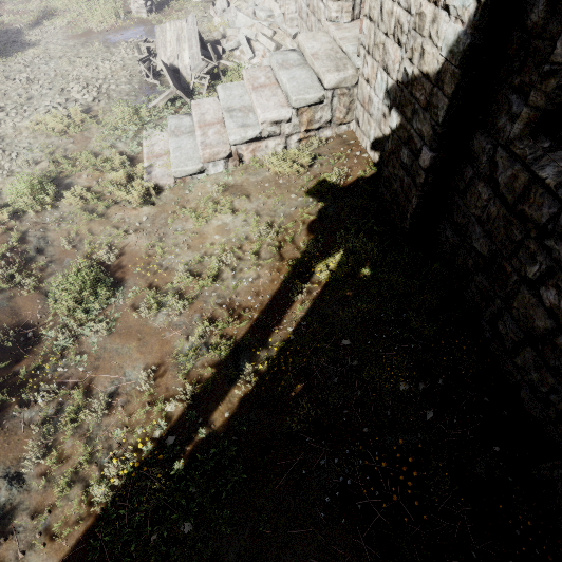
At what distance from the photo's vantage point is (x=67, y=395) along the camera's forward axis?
18.5 ft

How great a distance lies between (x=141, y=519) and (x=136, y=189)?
260 inches

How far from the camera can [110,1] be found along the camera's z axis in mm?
15113

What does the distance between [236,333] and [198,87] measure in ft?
28.2

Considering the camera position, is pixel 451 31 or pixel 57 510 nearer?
pixel 451 31

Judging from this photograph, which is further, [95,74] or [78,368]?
[95,74]

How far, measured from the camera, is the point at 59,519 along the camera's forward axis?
4.44 m

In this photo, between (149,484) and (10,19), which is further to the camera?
(10,19)

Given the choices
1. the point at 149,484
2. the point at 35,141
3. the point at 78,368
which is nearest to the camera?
the point at 149,484

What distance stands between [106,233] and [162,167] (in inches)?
84.3

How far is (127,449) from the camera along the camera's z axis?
4877 millimetres

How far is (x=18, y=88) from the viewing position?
11661 mm

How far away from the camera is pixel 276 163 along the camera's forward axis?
777 centimetres

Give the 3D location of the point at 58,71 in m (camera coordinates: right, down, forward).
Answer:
(-7.61, -7.14, 12.26)

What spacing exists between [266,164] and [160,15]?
11.6 metres

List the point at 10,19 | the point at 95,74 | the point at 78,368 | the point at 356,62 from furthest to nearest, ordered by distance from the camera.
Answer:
the point at 10,19 > the point at 95,74 > the point at 356,62 > the point at 78,368

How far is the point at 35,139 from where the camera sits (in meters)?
9.66

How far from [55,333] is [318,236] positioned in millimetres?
5275

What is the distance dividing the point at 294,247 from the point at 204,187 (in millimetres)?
3024

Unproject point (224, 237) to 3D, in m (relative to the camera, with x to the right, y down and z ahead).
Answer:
(-1.18, -0.89, 7.16)

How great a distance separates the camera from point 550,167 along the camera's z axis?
3.29 m

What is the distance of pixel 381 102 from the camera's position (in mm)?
6564

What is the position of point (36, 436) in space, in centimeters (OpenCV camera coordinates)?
(-380, 243, 523)
